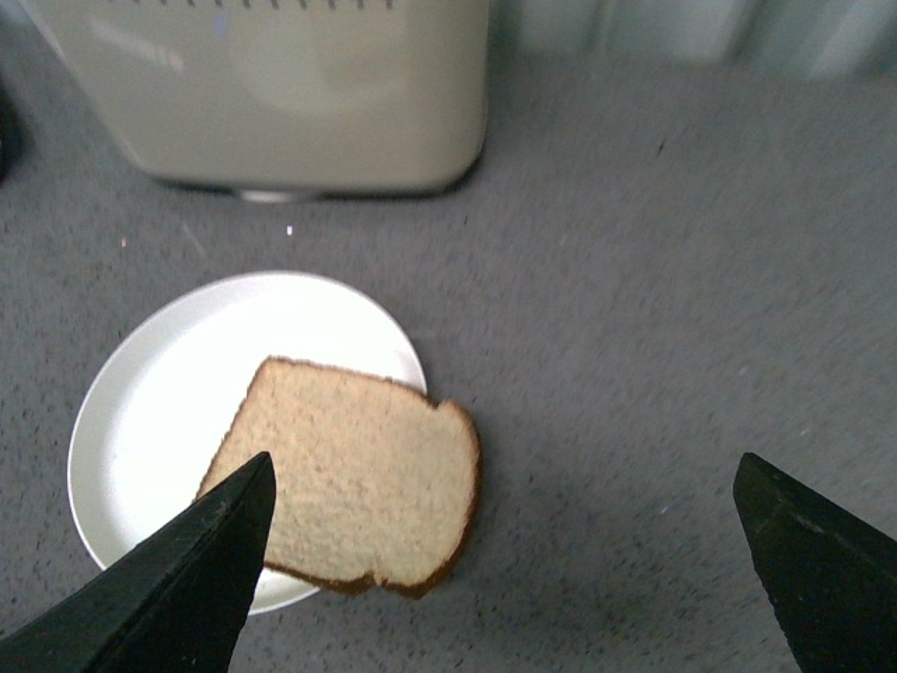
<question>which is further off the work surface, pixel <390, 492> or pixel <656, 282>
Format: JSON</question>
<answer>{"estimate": "pixel <390, 492>"}</answer>
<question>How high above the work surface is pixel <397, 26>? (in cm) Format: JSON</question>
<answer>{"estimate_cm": 13.1}</answer>
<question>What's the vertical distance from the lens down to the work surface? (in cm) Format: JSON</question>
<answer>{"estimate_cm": 28.9}</answer>
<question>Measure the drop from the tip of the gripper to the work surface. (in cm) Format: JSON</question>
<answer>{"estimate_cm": 19.1}</answer>
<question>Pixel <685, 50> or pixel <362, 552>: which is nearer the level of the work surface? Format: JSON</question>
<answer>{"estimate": "pixel <685, 50>"}</answer>
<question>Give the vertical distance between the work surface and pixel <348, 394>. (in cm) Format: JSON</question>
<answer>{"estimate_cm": 2.2}</answer>
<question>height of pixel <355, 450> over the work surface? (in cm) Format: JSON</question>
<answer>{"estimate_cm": 2.5}</answer>
